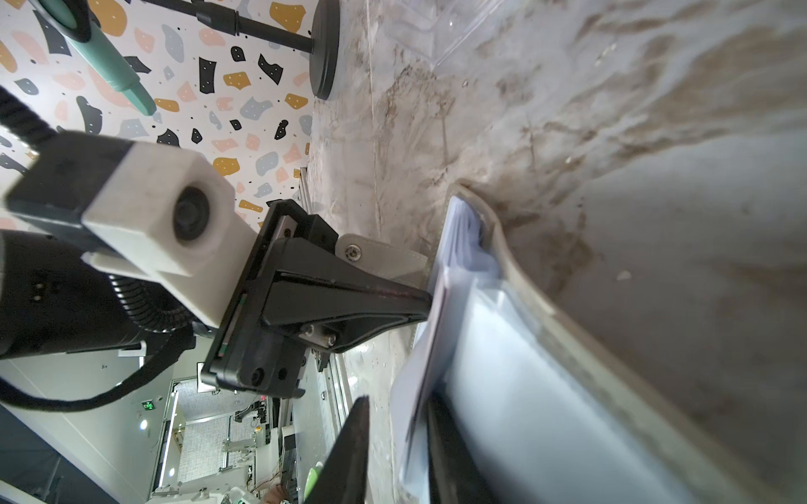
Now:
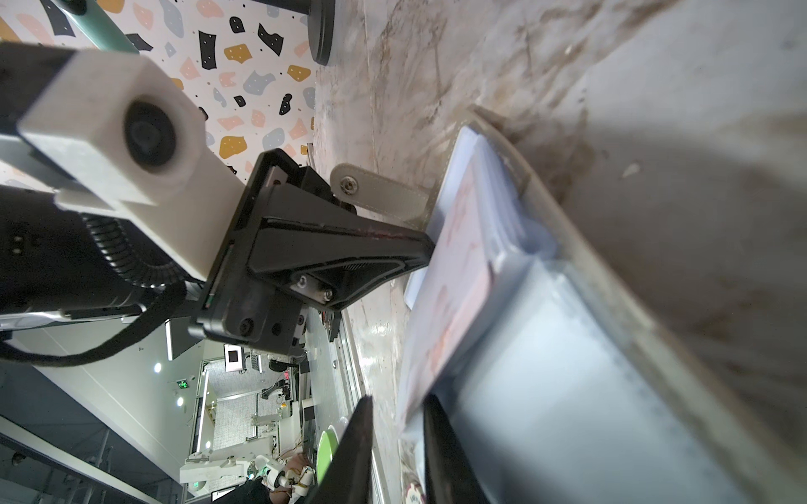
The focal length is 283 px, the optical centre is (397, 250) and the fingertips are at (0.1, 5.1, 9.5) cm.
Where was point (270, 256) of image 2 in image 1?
[284, 309]
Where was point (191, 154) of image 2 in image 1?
[221, 225]
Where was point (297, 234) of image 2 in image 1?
[309, 288]
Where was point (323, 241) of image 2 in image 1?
[334, 296]
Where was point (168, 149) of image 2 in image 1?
[203, 222]
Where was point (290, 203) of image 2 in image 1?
[303, 258]
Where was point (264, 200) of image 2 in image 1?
[277, 253]
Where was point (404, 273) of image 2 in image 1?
[405, 324]
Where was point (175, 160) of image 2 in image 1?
[207, 232]
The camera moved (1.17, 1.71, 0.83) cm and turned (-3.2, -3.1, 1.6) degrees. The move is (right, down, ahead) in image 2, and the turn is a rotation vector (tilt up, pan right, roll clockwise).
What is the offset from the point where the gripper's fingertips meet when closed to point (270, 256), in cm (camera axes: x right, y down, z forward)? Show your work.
Match in image 1: (284, 309)
Lens distortion: small, but non-square pixels can throw off triangulation
Depth ≈ 12.6 cm
Right of the camera = (x − centre x) × depth ÷ focal length = (270 − 397) × 12.6 ÷ 283 = -5.7 cm
Down from the camera = (y − centre y) × depth ÷ focal length = (256 − 250) × 12.6 ÷ 283 = 0.3 cm
Offset = (right, down, depth) − fingertips = (-5.7, 0.3, 12.6) − (0.1, 5.1, 9.5) = (-5.8, -4.8, 3.1) cm
Would closing now pinch that exact spot? no
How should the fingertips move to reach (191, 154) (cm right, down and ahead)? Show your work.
Match in image 1: (221, 225)
Lens distortion: small, but non-square pixels can throw off triangulation
Depth ≈ 10.2 cm
Right of the camera ≈ -7.5 cm
Down from the camera ≈ -3.2 cm
Offset = (right, down, depth) − fingertips = (-7.5, -3.2, 10.2) − (0.1, 5.1, 9.5) = (-7.6, -8.3, 0.7) cm
Would closing now pinch that exact spot? no
